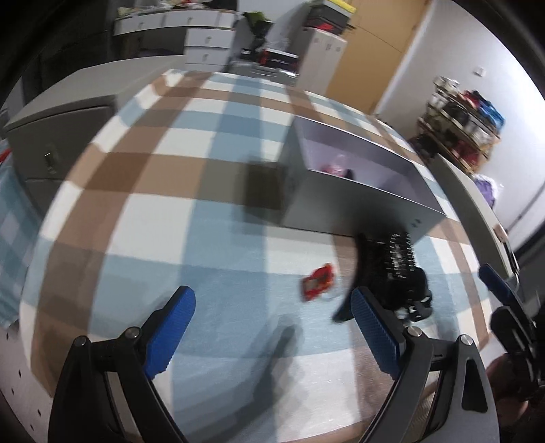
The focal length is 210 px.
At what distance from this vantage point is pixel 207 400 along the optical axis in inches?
3.61

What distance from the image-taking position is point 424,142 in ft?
4.330

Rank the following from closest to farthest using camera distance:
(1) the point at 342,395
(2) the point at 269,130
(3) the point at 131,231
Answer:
(1) the point at 342,395 < (3) the point at 131,231 < (2) the point at 269,130

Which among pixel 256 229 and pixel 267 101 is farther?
pixel 267 101

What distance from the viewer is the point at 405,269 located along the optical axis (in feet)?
0.558

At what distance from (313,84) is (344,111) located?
4.024 ft

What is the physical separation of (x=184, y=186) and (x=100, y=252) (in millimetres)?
97

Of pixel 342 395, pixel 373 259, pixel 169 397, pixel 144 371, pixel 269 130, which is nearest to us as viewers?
pixel 144 371

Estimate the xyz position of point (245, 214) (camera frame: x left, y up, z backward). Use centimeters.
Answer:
(2.4, 1.6, -18.0)

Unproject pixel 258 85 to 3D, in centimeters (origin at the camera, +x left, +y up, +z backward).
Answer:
(3.5, 35.9, -41.8)

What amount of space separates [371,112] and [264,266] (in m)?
2.669

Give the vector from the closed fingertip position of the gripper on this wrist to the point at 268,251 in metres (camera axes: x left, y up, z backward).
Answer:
(0.003, 0.020, -0.035)

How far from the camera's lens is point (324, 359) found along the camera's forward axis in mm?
126

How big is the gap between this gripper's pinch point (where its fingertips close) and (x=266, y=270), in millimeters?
26

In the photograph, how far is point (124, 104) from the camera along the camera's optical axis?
209 mm

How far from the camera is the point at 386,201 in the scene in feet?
0.519

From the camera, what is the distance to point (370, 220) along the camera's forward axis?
179mm

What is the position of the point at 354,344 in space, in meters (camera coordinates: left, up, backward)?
(-0.063, -0.086, -0.137)

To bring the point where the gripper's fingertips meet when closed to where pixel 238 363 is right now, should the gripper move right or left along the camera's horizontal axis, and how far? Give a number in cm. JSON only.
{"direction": "left", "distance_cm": 2.1}

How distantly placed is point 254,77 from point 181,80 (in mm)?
1024

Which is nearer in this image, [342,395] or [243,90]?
[342,395]

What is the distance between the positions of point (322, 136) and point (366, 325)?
7.56 inches

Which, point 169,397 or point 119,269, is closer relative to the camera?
point 169,397

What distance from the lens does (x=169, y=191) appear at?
0.172 meters

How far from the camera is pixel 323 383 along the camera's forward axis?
0.376 ft

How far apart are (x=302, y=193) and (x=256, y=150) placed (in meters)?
0.125

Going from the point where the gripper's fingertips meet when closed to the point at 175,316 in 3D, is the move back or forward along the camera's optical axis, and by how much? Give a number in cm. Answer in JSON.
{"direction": "back", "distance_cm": 4.5}
